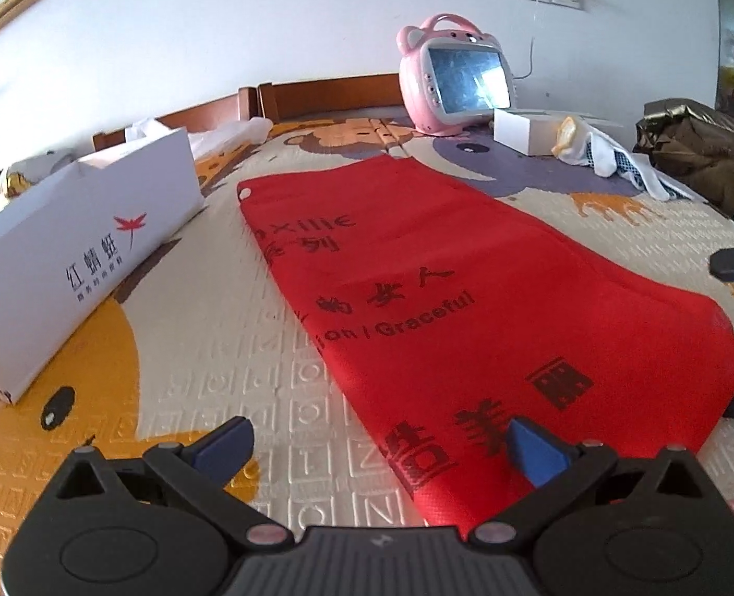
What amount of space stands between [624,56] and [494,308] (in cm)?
102.9

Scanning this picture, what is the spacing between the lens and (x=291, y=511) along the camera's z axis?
0.417 ft

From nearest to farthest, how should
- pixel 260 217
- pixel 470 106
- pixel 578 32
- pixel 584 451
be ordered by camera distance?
pixel 584 451, pixel 260 217, pixel 470 106, pixel 578 32

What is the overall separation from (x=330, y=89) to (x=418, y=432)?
0.789 metres

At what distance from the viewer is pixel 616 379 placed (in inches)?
6.10

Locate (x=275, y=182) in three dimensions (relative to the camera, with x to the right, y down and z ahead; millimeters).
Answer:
(-94, -120, 382)

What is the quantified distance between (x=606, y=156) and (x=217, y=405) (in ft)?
1.651

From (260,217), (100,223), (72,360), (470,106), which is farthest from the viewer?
(470,106)

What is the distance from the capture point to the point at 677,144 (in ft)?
1.747

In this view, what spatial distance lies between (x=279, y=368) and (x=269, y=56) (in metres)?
0.780

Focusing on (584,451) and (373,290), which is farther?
(373,290)

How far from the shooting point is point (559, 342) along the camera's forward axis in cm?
18.0

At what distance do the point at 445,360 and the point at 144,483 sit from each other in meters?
0.135

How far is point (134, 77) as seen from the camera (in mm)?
672

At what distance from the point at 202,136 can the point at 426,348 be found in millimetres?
584

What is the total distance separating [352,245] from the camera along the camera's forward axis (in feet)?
0.888

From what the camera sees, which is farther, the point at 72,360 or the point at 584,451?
the point at 72,360

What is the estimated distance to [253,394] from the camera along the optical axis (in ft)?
0.580

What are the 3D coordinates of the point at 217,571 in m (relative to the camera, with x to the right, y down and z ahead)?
(-0.024, 0.041, 0.046)

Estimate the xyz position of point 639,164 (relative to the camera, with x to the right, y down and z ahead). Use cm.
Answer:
(33.5, -17.5, 37.7)

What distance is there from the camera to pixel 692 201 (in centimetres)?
35.6

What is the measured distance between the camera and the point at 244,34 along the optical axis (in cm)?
66.7

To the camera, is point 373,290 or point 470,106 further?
point 470,106
